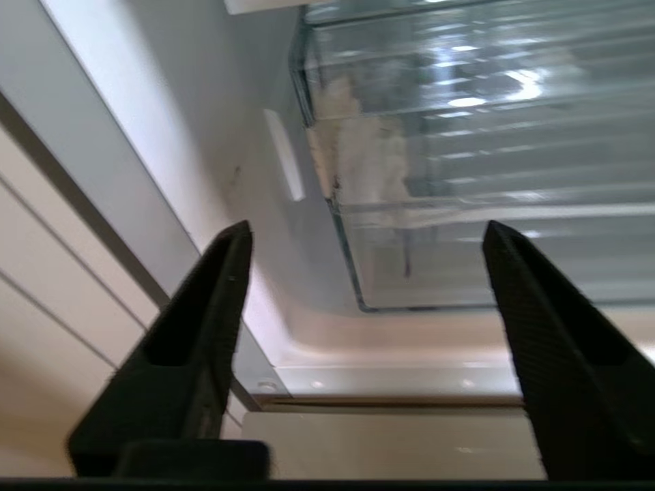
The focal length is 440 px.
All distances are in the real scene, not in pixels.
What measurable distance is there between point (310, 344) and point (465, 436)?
0.300 feet

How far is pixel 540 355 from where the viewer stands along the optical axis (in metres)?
0.093

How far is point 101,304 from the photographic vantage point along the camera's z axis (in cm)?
22.1

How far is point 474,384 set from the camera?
0.713ft

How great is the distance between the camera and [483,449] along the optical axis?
0.710 ft

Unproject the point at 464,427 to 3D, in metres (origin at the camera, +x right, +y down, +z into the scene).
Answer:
(0.070, 0.093, 0.222)

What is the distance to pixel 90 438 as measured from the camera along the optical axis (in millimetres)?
66

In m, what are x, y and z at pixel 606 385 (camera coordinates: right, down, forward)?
(0.047, 0.024, 0.073)

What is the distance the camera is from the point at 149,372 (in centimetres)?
7.8

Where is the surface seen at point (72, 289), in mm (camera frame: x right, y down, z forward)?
(-122, 21, 210)

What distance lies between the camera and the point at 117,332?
0.791 ft

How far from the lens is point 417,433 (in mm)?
227

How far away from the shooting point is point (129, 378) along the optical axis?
77 millimetres

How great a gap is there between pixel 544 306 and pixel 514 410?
0.158 m
